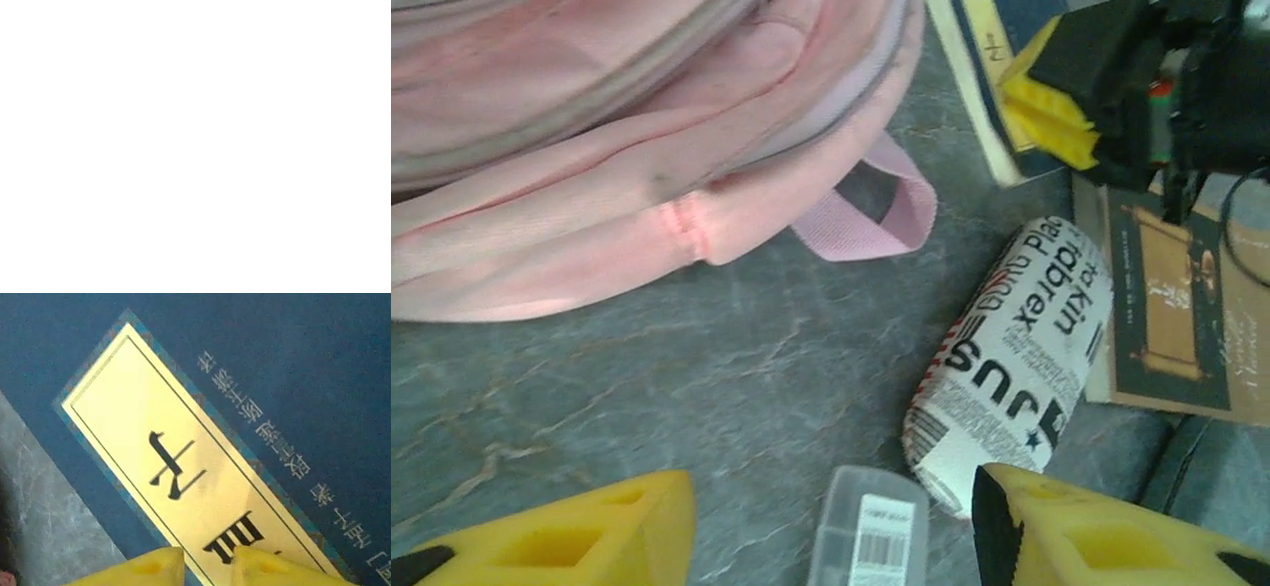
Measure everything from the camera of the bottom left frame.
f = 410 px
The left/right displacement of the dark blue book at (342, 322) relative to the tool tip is 0.03m right.
